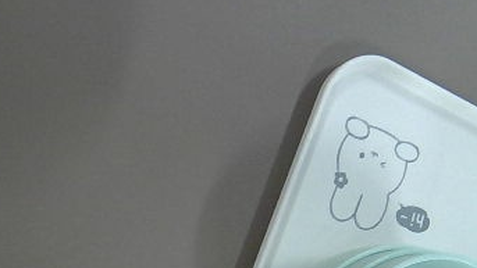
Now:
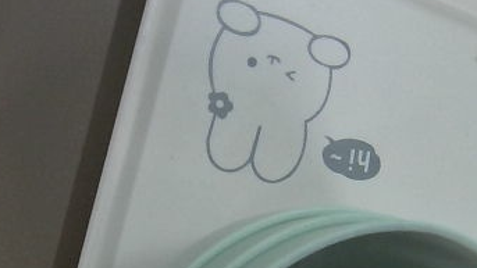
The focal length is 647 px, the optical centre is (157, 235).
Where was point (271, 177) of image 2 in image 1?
[365, 226]
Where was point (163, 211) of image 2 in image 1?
[301, 243]
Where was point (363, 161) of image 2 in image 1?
[419, 220]
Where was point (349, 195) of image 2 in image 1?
[409, 241]
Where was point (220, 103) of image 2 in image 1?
[341, 179]
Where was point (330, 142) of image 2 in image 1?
[401, 207]
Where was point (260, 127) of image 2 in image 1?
[362, 195]
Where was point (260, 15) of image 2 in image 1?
[370, 127]
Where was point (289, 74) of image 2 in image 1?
[382, 164]
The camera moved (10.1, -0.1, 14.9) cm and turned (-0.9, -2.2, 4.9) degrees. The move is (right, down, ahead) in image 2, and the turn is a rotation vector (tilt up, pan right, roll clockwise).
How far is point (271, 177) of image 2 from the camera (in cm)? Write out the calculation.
Same point in image 1: (365, 226)
Lens distortion: small
Without the rotation = (365, 226) rotated by (0.9, 2.2, -4.9) degrees = (391, 197)
Shift in x = 391 − 271 = 120 px
Pixels from centre = 391 − 157 = 234 px
Depth = (focal length × move right − pixels from centre × move ahead) ÷ shift = (647 × 10.1 − 234 × 14.9) ÷ 120 = (6534.7 − 3486.6) ÷ 120 = 3048.1 ÷ 120 = 25.4 cm
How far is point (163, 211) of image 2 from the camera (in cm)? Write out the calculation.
Same point in image 1: (301, 243)
Lens distortion: small
Without the rotation = (301, 243) rotated by (0.9, 2.2, -4.9) degrees = (327, 219)
Shift in x = 327 − 163 = 164 px
Pixels from centre = 327 − 157 = 170 px
Depth = (focal length × move right − pixels from centre × move ahead) ÷ shift = (647 × 10.1 − 170 × 14.9) ÷ 164 = (6534.7 − 2533) ÷ 164 = 4001.7 ÷ 164 = 24.4 cm
